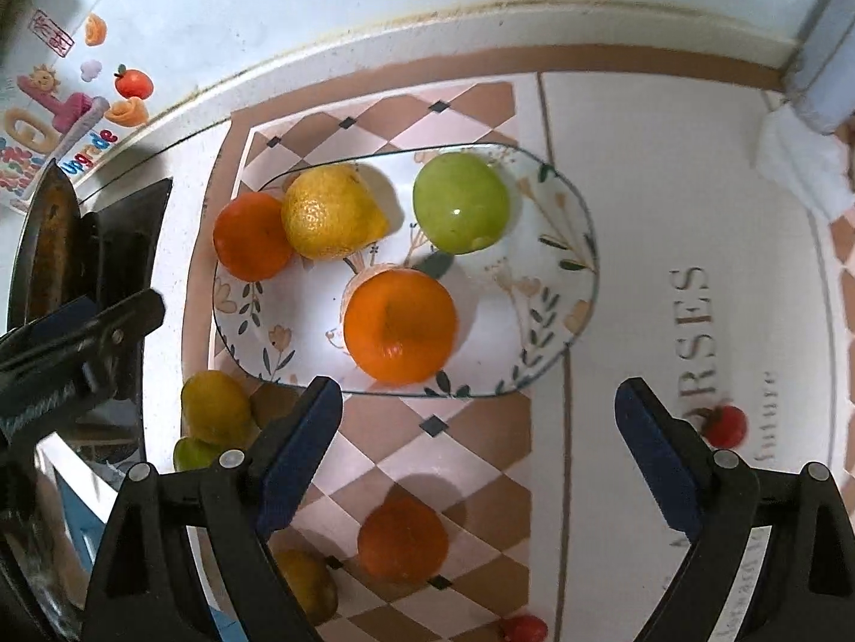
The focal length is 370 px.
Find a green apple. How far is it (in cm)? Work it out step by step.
Location: (461, 203)
Edges: (440, 153), (482, 249)
Span in pixels = √((482 − 440)² + (249 − 153)²) = 105 px
Real span ≈ 6.1 cm
Depth = focal length × real span / span in pixels = 370 × 6.1 / 105 = 21.5 cm
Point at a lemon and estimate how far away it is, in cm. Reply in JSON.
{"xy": [330, 212], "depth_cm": 20.2}
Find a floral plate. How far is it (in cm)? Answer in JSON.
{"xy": [539, 351], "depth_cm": 20.4}
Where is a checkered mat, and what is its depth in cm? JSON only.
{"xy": [455, 447], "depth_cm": 21.8}
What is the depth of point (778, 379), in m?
0.19
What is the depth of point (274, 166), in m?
0.29
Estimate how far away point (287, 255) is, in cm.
23.6
